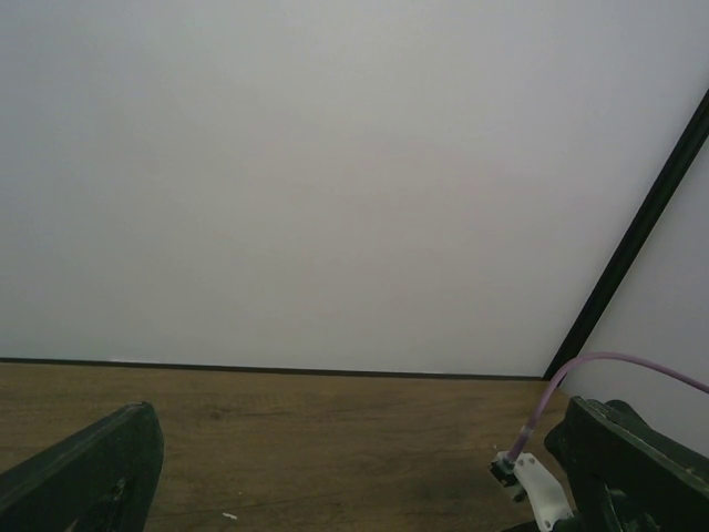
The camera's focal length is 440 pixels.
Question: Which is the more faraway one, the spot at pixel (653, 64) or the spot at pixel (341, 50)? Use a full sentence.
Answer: Between the spot at pixel (653, 64) and the spot at pixel (341, 50), the one lying at greater depth is the spot at pixel (653, 64).

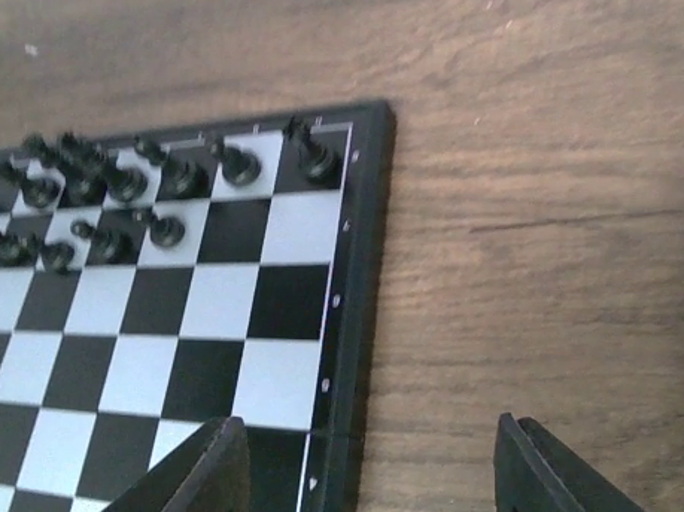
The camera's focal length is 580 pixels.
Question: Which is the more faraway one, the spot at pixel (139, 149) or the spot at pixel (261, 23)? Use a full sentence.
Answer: Between the spot at pixel (139, 149) and the spot at pixel (261, 23), the one lying at greater depth is the spot at pixel (261, 23).

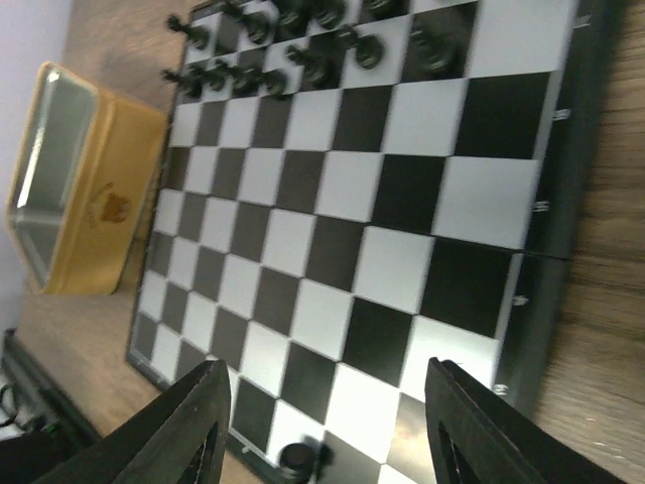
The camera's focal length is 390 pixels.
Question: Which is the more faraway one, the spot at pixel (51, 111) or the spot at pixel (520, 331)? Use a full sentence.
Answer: Between the spot at pixel (51, 111) and the spot at pixel (520, 331), the one lying at greater depth is the spot at pixel (51, 111).

